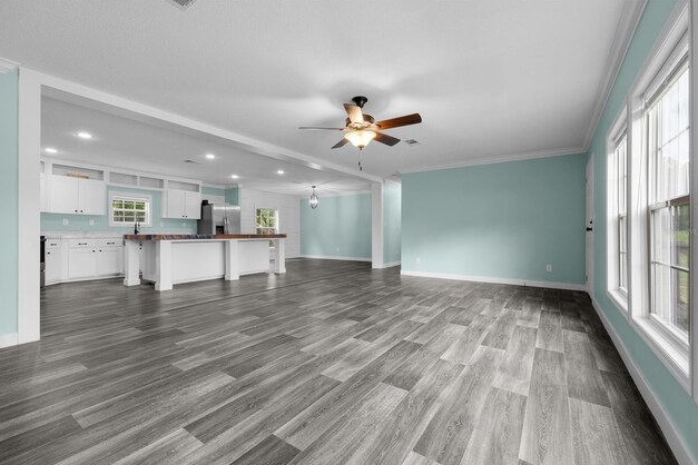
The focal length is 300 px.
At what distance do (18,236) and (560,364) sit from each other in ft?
14.9

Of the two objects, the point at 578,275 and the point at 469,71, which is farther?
the point at 578,275

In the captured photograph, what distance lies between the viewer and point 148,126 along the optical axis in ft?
13.7

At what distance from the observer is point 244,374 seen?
2.08m

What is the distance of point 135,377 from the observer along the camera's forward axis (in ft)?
6.68

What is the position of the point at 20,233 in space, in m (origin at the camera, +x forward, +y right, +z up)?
(2.63, -2.85, 0.00)

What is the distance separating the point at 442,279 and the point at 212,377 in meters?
4.99

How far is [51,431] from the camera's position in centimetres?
149

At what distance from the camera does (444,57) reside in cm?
249

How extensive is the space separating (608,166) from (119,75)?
4798mm

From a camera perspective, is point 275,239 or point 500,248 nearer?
point 500,248

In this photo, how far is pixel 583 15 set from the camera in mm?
2020

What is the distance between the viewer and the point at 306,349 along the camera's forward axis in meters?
2.50

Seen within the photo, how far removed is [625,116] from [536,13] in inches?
43.6

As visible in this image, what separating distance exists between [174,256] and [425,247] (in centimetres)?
497

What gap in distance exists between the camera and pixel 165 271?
5.09 m

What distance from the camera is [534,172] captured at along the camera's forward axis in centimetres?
545

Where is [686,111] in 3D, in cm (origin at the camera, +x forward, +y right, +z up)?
(155, 172, 62)

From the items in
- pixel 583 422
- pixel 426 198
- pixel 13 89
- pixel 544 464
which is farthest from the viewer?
pixel 426 198

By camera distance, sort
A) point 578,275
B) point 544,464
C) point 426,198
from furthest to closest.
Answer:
point 426,198 > point 578,275 > point 544,464

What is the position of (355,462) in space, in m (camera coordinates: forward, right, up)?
(1.29, 0.03, -0.97)

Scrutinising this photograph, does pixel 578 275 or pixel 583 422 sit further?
pixel 578 275

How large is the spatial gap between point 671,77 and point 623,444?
193 cm
